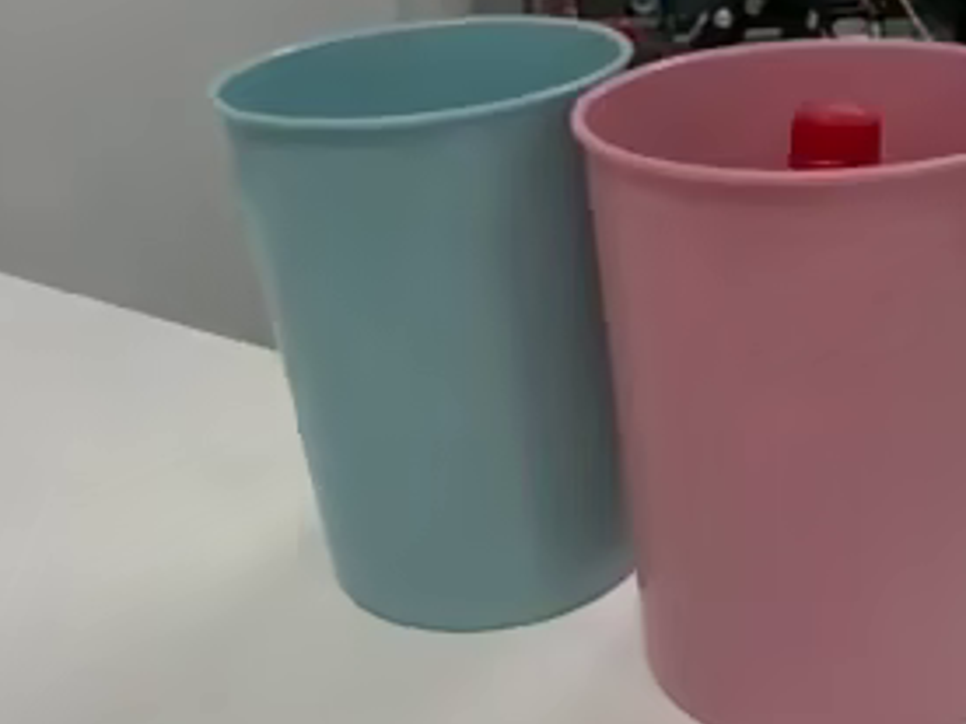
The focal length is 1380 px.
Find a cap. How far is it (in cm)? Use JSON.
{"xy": [834, 138], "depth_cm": 45.8}
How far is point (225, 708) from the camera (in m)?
0.546
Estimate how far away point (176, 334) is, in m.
0.884
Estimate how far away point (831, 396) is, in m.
0.421
